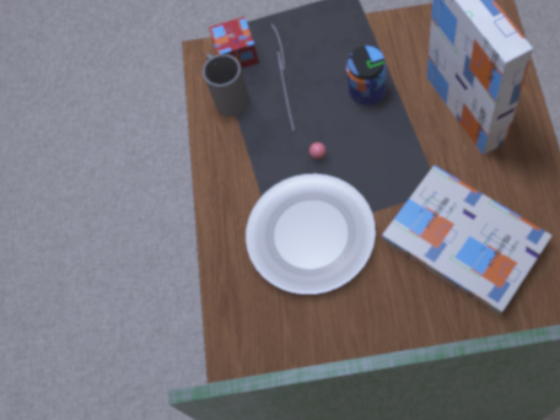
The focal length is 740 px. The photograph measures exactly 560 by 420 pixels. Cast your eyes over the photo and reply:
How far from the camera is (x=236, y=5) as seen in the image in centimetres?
270.8

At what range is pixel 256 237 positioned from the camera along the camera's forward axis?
135.5 centimetres

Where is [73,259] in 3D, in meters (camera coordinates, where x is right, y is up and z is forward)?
(-0.639, -0.155, 2.380)

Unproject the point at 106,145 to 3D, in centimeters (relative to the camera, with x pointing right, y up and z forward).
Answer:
(-57.4, 21.4, 253.6)

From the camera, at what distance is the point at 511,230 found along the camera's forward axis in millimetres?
1275

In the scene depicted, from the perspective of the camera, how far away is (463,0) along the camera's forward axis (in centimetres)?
115.9

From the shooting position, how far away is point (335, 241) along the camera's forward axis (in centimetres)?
134.0

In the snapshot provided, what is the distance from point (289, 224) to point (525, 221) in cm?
42.8

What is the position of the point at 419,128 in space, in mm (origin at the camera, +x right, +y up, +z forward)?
(271, 159, 1416)

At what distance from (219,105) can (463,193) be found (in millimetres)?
501

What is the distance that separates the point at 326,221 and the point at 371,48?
33.9 centimetres

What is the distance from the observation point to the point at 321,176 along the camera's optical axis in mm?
1386

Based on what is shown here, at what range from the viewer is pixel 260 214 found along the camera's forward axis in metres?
1.373

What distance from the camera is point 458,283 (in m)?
1.250

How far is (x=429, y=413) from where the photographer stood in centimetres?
148.2
